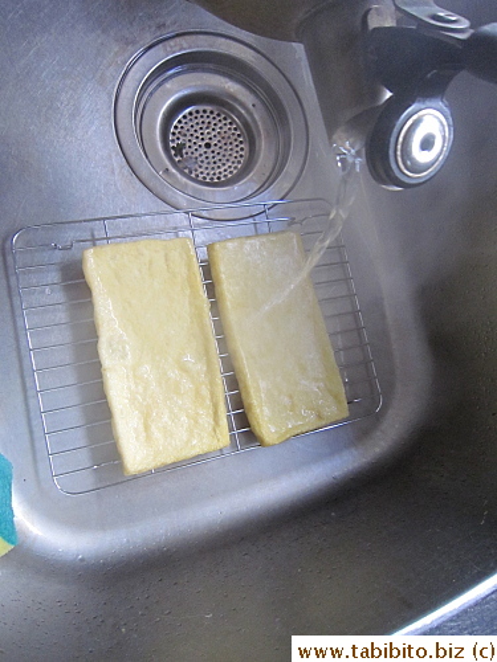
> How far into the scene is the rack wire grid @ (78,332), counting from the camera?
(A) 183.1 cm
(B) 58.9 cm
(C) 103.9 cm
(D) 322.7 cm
(B) 58.9 cm
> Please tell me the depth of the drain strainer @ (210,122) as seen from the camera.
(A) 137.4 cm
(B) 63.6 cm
(B) 63.6 cm
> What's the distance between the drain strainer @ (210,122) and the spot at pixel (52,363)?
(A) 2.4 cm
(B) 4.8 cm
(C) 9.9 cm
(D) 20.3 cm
(D) 20.3 cm
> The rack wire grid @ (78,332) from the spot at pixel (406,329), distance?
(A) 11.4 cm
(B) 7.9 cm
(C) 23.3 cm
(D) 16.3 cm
(C) 23.3 cm
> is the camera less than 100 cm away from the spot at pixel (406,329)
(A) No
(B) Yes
(B) Yes
